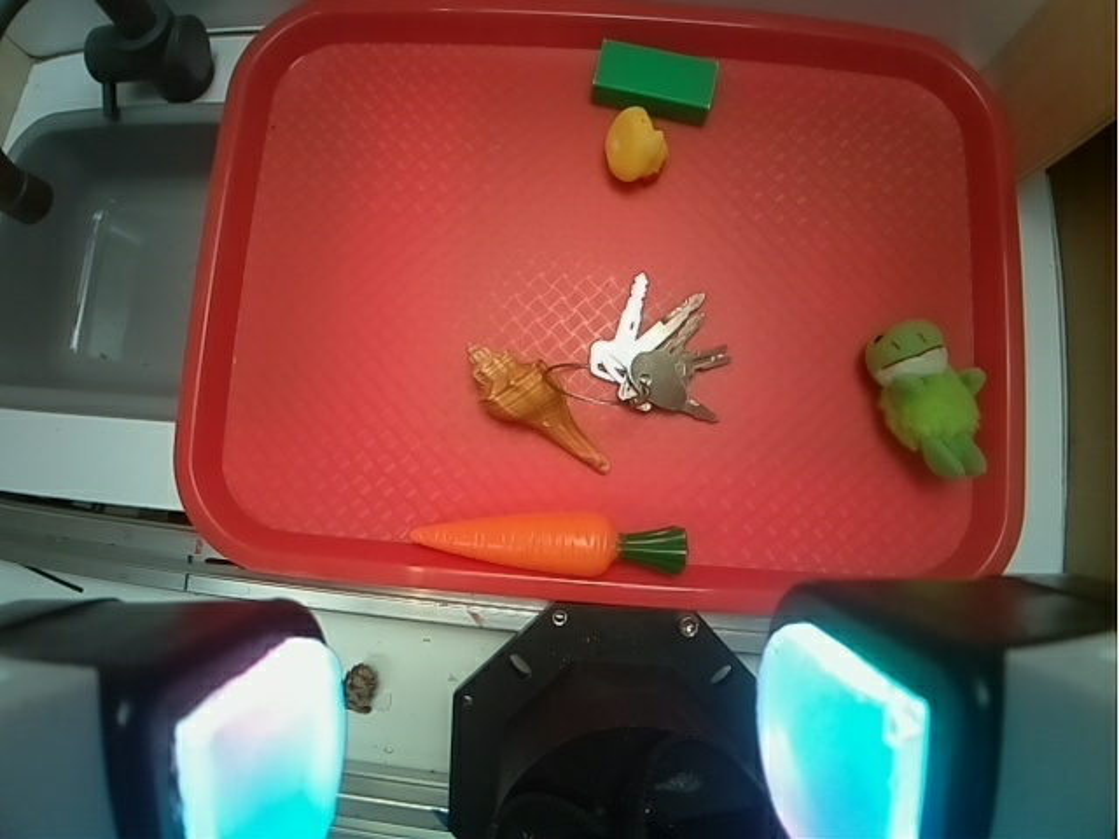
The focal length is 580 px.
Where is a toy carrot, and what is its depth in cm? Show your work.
Position in the image: (544, 542)
Endpoints: (550, 514), (550, 572)
Span in the image = 572 - 514 = 58 px
Physical span: about 2.6 cm
Distance from the camera = focal length * physical span / span in the image = 580 * 2.6 / 58 = 26.0 cm
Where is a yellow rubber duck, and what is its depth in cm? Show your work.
Position in the image: (635, 145)
Endpoints: (605, 145), (667, 145)
Span in the image = 667 - 605 = 62 px
Physical span: about 3.0 cm
Distance from the camera = focal length * physical span / span in the image = 580 * 3.0 / 62 = 28.1 cm
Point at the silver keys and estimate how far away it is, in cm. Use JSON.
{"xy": [653, 364], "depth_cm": 27.8}
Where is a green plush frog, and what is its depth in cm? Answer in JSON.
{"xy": [927, 395], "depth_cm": 25.3}
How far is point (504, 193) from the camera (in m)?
0.296
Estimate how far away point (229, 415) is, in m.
0.293
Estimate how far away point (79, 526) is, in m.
0.305
